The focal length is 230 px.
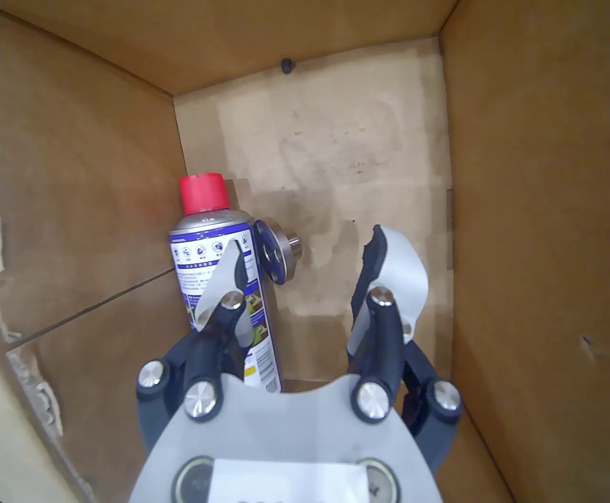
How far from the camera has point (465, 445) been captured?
5.96 inches

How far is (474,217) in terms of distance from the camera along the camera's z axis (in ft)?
0.476

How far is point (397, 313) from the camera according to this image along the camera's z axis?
8.0cm

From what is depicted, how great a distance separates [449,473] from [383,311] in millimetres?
158

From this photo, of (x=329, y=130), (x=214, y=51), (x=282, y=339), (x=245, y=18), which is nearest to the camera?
(x=245, y=18)

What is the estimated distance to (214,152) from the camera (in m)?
0.198

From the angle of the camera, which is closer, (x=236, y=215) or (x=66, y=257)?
(x=66, y=257)

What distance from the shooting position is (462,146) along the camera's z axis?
147 mm

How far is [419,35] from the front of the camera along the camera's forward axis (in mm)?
148

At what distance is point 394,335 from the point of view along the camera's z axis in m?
0.072

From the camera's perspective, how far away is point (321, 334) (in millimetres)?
219

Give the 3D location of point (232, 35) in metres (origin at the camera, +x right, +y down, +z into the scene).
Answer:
(-0.040, -0.128, 0.131)

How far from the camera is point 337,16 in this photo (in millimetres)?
125

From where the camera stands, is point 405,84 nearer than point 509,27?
No

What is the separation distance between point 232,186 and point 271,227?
0.068 meters

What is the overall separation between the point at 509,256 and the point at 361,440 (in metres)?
0.126

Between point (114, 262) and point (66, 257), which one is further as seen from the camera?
point (114, 262)

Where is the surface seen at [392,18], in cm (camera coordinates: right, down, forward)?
(5.9, -14.1, 13.0)

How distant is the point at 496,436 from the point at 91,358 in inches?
9.92

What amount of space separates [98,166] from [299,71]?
0.506ft

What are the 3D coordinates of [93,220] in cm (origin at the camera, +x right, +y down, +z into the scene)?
(-11.4, -1.4, 12.2)

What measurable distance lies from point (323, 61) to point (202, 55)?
87 mm

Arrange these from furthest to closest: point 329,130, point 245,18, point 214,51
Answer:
point 329,130, point 214,51, point 245,18
